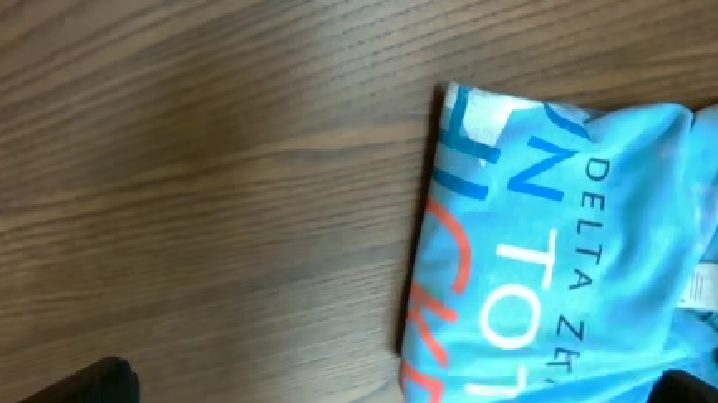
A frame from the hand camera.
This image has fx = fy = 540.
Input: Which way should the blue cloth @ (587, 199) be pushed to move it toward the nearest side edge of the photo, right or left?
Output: right
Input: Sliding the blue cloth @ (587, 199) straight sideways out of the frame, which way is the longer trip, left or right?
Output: left
